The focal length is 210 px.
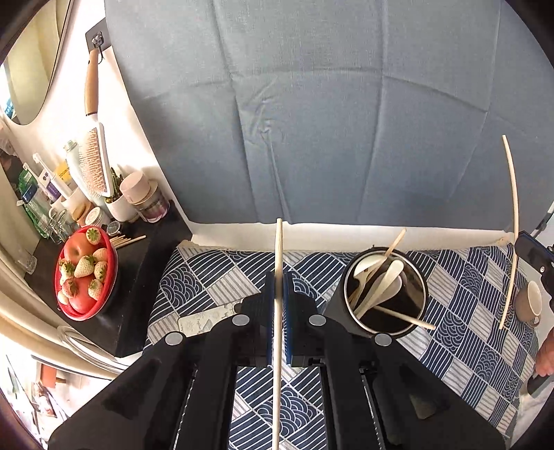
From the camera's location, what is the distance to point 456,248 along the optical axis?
1.249 feet

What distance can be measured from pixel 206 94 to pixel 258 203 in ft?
0.735

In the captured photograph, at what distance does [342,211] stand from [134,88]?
0.437 metres

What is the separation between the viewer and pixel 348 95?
22.6 cm

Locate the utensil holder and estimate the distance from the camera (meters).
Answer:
(382, 294), 0.241 meters

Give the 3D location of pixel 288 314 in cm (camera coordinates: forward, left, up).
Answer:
(8.3, -0.5, -3.7)

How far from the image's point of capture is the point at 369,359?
0.061 m

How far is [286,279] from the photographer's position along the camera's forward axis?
0.373ft

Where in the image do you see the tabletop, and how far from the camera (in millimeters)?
[214,287], 373 millimeters

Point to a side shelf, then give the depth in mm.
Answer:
(138,264), 336 mm

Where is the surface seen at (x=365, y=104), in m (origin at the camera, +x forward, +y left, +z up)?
(0.231, -0.116, 0.158)

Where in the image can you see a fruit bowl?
(84,273)

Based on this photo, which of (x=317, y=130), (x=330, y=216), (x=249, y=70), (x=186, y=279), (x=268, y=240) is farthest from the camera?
(x=268, y=240)

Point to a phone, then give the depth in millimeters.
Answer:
[203,320], 324 millimeters

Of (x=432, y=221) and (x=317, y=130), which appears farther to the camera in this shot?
(x=432, y=221)

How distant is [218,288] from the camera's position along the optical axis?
371 millimetres

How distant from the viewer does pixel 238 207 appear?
0.427 meters

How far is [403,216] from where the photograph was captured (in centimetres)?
38.6

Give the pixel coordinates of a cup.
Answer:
[531, 305]

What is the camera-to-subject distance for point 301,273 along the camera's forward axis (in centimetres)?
37.8

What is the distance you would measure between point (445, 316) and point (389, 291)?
0.213 metres

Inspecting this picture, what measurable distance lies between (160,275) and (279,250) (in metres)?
0.356

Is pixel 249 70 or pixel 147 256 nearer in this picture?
pixel 249 70
